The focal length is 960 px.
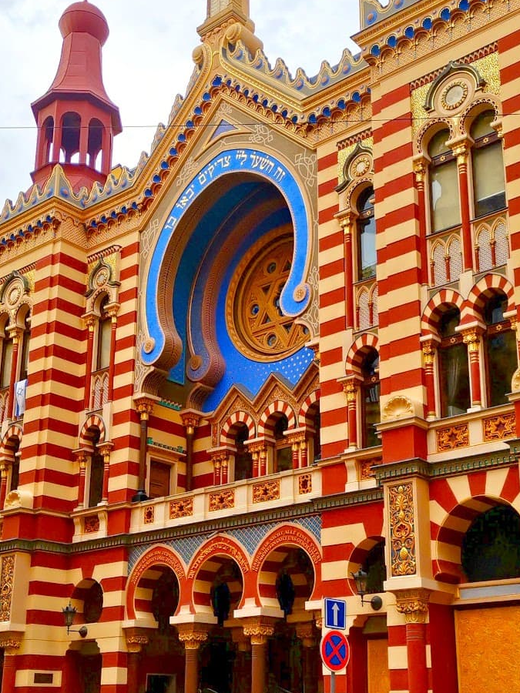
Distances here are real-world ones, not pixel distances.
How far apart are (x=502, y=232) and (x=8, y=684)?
55.4ft

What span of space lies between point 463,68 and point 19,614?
56.6 ft

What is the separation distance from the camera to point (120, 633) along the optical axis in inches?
949

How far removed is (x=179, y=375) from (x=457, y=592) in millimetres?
11398

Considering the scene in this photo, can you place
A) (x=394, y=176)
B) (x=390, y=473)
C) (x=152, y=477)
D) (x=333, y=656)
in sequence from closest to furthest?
(x=333, y=656)
(x=390, y=473)
(x=394, y=176)
(x=152, y=477)

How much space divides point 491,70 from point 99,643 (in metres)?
16.5

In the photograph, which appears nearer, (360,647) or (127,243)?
(360,647)

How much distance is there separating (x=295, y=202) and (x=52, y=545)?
11200 mm

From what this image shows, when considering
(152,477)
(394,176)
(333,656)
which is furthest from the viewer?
(152,477)

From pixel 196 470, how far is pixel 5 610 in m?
6.30

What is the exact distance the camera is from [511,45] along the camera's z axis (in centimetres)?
2033

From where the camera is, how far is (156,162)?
28.3 metres

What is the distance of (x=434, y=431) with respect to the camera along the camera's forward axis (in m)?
18.7

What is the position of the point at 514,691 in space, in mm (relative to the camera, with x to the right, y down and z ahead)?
(4604, 6229, 16692)

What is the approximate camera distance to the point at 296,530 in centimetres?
2129

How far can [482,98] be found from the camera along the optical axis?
805 inches

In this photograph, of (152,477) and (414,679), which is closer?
(414,679)

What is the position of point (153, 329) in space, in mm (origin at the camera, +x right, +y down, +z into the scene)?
(-2879, -424, 26599)

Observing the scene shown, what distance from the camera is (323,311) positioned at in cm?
2246

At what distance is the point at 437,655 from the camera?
56.7ft

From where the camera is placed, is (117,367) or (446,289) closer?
(446,289)

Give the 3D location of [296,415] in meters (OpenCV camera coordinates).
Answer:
(0.92, 1.75, 24.39)

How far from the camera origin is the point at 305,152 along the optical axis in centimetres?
2469
